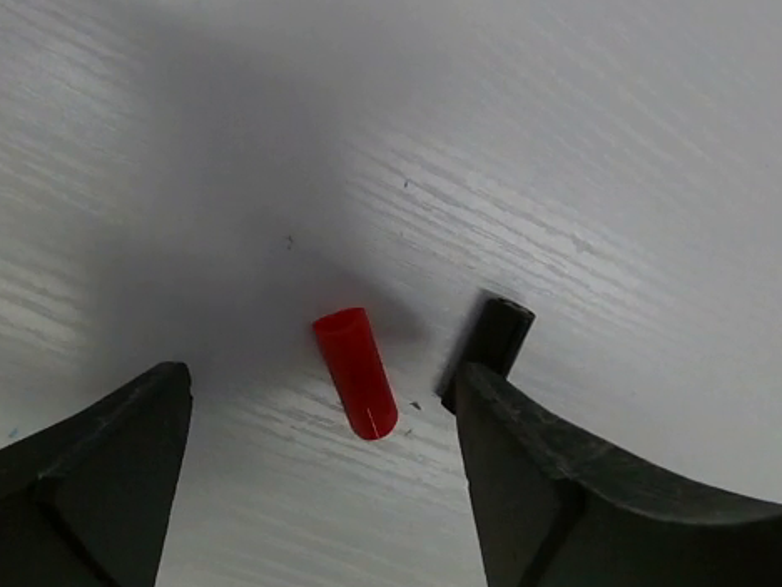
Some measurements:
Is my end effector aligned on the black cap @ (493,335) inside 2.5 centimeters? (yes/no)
No.
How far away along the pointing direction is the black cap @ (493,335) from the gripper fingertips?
11 millimeters.
